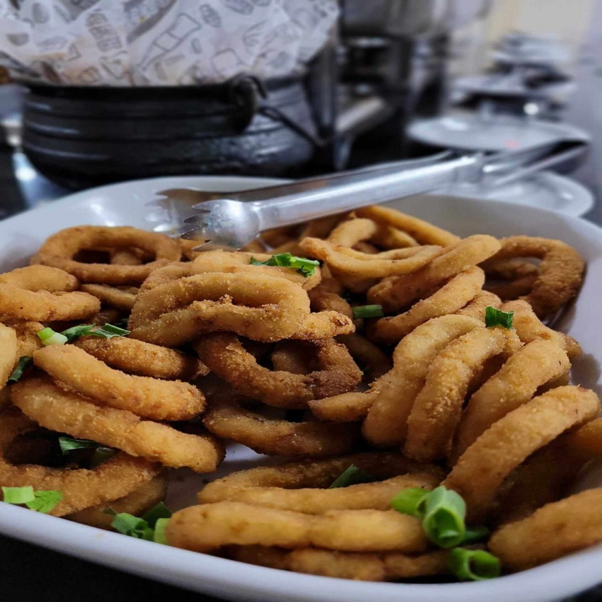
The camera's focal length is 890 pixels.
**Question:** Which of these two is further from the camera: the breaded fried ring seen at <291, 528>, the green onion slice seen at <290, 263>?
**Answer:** the green onion slice

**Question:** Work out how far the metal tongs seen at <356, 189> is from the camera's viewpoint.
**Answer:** 42.3 cm

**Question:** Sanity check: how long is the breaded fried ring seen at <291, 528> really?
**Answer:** 8.2 cm

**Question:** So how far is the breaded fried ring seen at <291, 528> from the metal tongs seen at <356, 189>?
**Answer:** 19.0 cm

